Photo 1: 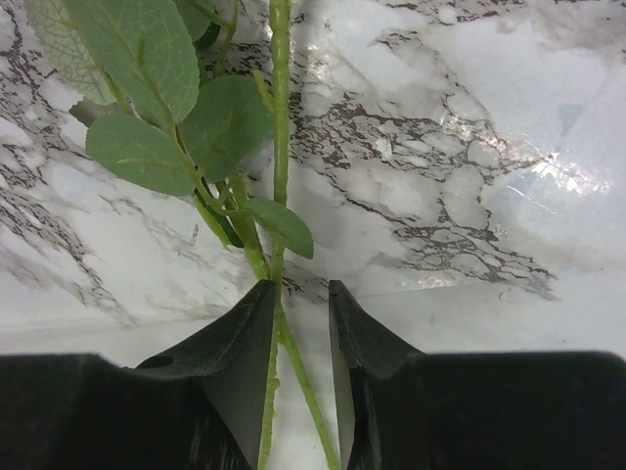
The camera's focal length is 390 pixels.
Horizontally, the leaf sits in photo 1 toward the left.
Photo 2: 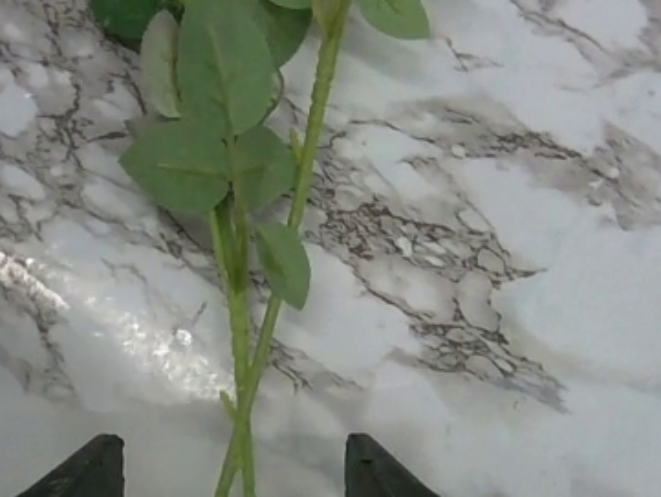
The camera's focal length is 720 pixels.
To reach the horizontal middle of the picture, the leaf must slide right.
